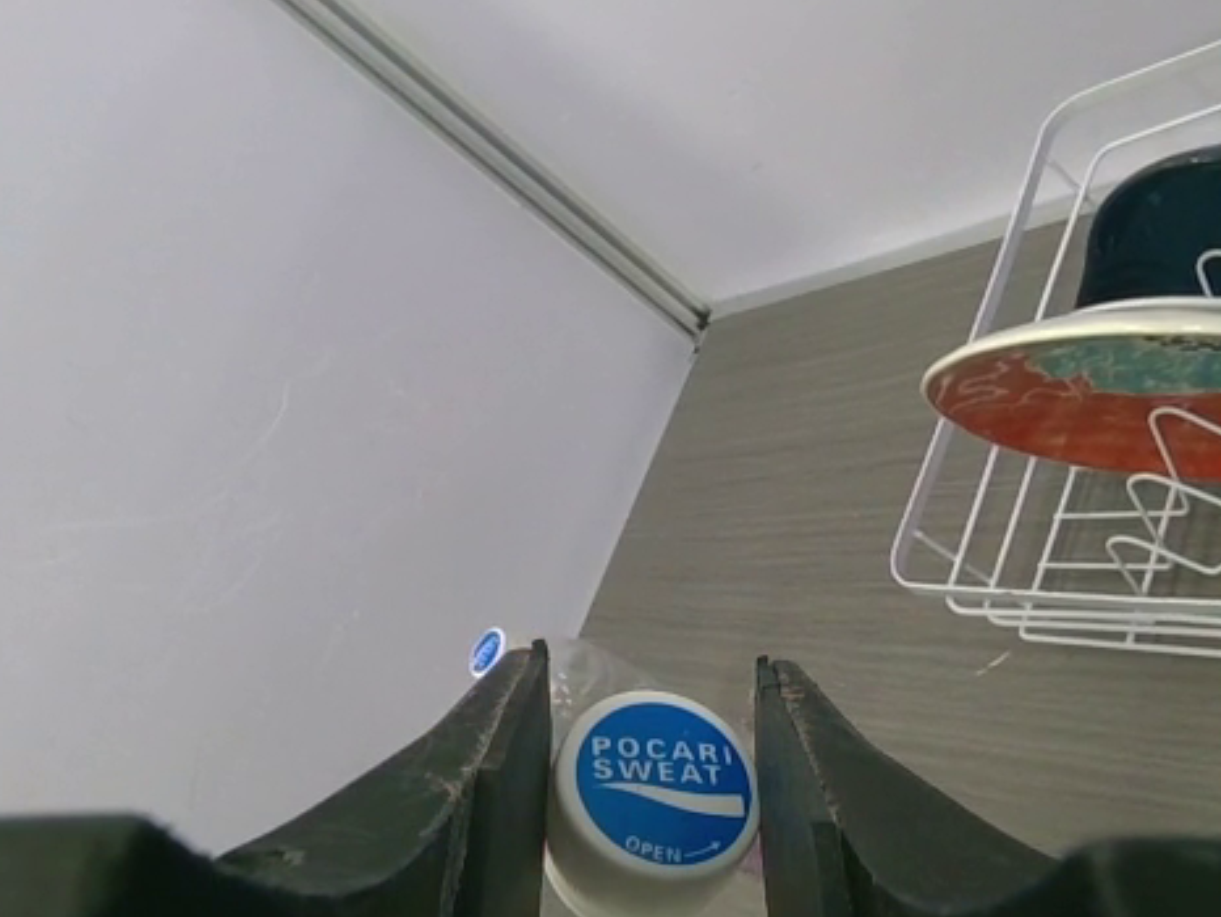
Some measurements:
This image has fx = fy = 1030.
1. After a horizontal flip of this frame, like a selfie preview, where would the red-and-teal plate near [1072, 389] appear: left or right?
left
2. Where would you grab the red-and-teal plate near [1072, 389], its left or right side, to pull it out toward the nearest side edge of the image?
right
